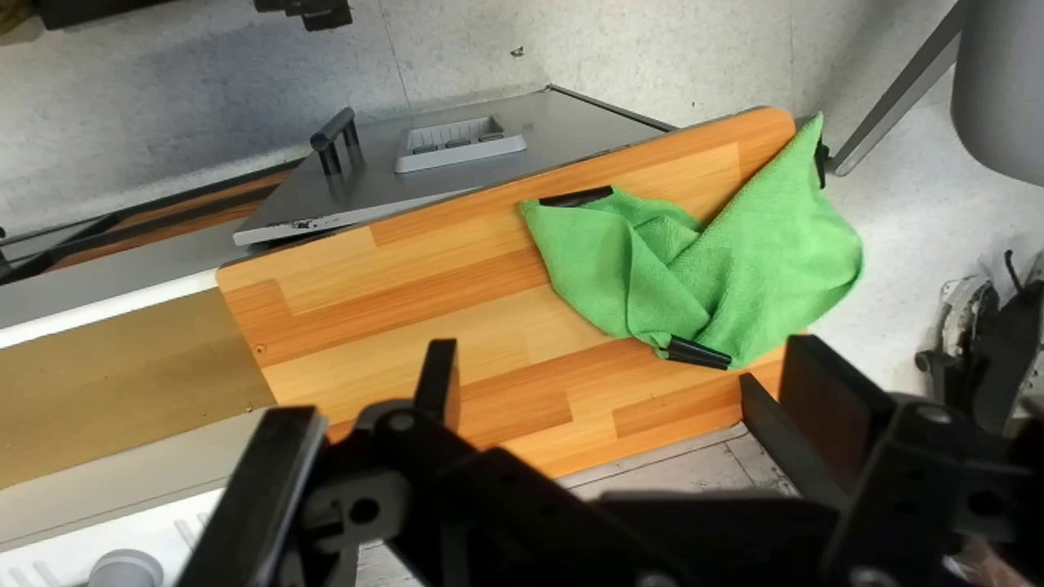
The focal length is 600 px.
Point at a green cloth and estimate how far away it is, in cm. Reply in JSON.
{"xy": [727, 284], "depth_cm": 44.1}
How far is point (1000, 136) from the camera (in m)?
0.49
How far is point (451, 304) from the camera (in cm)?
43.3
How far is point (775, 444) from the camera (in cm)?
45.6
